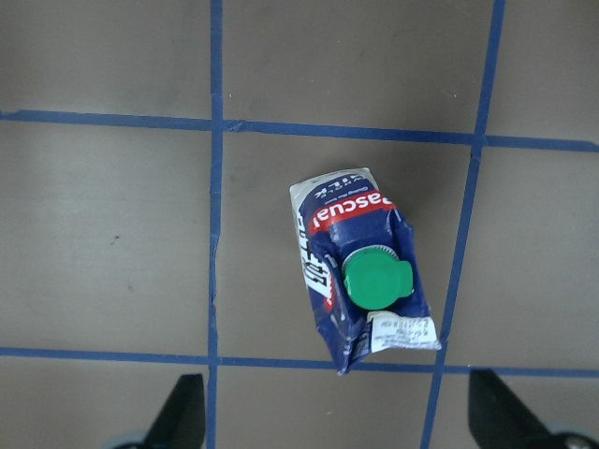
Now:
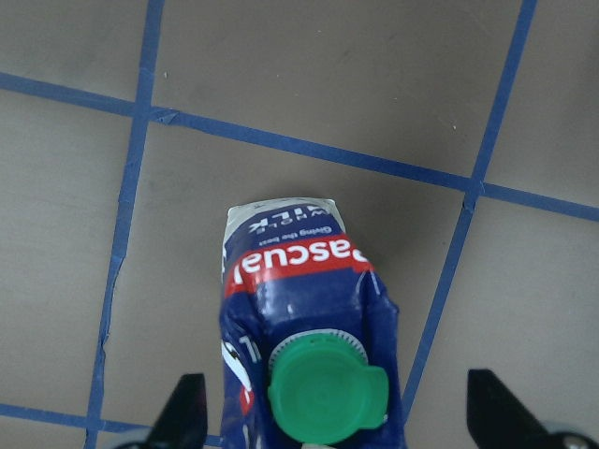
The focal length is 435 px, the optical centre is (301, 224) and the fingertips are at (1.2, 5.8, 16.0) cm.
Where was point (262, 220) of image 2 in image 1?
[322, 189]
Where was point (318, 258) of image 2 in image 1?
[362, 206]
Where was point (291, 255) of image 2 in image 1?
[345, 207]
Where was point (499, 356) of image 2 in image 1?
[518, 272]
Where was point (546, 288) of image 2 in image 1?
[549, 212]
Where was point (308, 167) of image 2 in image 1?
[345, 146]
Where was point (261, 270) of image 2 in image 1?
[329, 218]
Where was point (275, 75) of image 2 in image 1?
[310, 80]
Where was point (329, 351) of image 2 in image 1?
[375, 256]
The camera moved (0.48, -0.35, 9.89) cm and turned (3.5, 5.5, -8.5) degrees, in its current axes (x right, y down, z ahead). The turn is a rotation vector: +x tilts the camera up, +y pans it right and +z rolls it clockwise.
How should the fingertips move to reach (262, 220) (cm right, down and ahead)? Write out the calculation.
In image 1: (322, 189)
Lens distortion: small
Corrected for the turn = (322, 189) rotated by (-3.5, -5.5, 8.5) degrees = (283, 216)
Disparity in x = 283 - 262 = 21 px
Pixels from centre = 283 - 301 = -18 px
Depth = (focal length · move right - pixels from centre · move ahead) / disparity = (435 · 0.48 - (-18) · 9.89) / 21 = (208.8 - (-178.02)) / 21 = 386.82 / 21 = 18.4 cm
Right of the camera = (x - centre x) · depth / focal length = (262 - 301) · 18.4 / 435 = -1.6 cm
Down from the camera = (y - centre y) · depth / focal length = (220 - 224) · 18.4 / 435 = -0.2 cm
From the fingertips = (right, down, depth) - fingertips = (-1.6, -0.2, 18.4) - (1.2, 5.8, 16.0) = (-2.8, -6.0, 2.4) cm
Would the fingertips close on that exact spot? no
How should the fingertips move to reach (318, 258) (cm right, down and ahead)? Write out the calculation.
In image 1: (362, 206)
Lens distortion: small, but the point shifts too little to triangulate reliably
Depth ≈ 14.5 cm
Right of the camera = (x - centre x) · depth / focal length = (318 - 301) · 14.5 / 435 = 0.6 cm
Down from the camera = (y - centre y) · depth / focal length = (258 - 224) · 14.5 / 435 = 1.1 cm
From the fingertips = (right, down, depth) - fingertips = (0.6, 1.1, 14.5) - (1.2, 5.8, 16.0) = (-0.6, -4.7, -1.5) cm
Would the fingertips close on that exact spot? no
